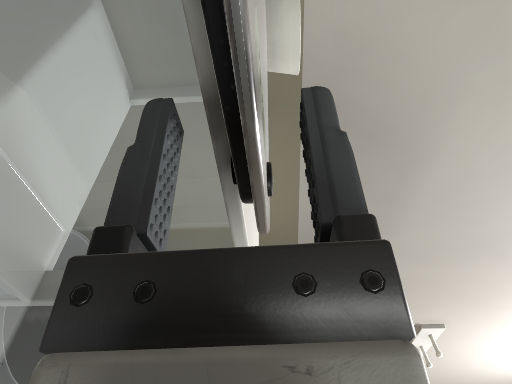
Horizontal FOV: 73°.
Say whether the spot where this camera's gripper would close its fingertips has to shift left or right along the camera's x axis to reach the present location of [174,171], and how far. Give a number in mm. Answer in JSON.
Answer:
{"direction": "left", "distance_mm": 22}

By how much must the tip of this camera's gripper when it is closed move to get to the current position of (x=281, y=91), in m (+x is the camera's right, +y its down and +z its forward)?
(0.051, -0.145, 0.472)

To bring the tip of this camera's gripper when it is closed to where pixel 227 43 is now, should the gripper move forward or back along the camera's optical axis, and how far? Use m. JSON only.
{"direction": "back", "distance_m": 0.024}

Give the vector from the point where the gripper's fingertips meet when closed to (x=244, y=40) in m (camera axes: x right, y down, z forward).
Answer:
(0.003, -0.009, -0.037)

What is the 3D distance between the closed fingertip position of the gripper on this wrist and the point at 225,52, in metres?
0.03

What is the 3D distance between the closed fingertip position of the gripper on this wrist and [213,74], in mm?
40

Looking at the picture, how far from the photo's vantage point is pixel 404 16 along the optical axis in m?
0.51

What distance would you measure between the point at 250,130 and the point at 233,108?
1.4 centimetres

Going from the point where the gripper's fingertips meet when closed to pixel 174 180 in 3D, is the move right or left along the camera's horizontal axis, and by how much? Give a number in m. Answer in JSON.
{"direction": "left", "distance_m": 0.021}

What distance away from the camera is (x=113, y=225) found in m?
0.09

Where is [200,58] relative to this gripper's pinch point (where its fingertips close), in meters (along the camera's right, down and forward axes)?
(-0.018, -0.028, 0.024)

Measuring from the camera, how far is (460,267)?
1008 millimetres

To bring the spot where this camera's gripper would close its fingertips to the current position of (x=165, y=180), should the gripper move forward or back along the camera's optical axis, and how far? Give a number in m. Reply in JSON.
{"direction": "back", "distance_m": 0.020}

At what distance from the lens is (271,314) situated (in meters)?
0.06

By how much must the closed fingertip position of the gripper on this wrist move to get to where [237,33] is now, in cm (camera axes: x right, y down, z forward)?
(0.1, -1.0, -3.9)

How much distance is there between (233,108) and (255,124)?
1.5 centimetres

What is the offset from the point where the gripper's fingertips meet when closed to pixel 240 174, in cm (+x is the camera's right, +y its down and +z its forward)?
(-0.1, 2.2, 2.8)

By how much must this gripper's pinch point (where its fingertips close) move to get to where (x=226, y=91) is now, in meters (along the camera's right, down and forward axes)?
(-0.004, -0.004, -0.009)

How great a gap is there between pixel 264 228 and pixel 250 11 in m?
0.10

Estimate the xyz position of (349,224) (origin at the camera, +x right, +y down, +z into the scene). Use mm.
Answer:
(23, 8, 83)
